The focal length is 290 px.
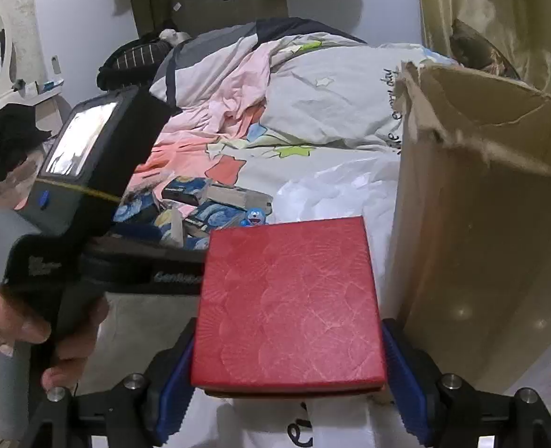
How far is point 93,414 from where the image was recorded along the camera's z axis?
5.6 centimetres

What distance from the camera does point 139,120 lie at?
119 mm

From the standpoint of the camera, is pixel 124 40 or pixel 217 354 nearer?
pixel 217 354

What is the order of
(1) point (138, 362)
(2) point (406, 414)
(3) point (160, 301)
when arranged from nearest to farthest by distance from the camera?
(2) point (406, 414), (1) point (138, 362), (3) point (160, 301)

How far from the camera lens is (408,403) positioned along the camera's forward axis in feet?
0.219

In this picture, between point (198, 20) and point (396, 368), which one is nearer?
point (396, 368)

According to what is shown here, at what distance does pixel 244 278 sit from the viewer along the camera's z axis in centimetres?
10.6

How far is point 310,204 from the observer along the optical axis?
25.6 centimetres

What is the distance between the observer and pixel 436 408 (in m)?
0.056

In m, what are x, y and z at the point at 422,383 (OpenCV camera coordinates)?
(0.042, 0.045, 0.065)

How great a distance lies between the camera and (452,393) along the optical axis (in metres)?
0.059

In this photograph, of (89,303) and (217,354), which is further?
(89,303)

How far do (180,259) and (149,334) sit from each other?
106 mm

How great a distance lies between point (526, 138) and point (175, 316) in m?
0.386

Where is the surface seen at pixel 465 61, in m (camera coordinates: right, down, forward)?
(0.605, -0.555, 0.684)

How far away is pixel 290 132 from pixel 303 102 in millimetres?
68

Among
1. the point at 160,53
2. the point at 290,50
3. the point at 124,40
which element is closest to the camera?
the point at 290,50

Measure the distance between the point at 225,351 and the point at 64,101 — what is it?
1.280 m

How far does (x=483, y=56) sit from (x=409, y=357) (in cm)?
106.6

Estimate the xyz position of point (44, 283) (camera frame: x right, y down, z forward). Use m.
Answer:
(-0.097, 0.022, 0.090)

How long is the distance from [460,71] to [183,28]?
1524mm

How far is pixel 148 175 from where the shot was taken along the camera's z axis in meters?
0.468

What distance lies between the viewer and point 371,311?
88 mm
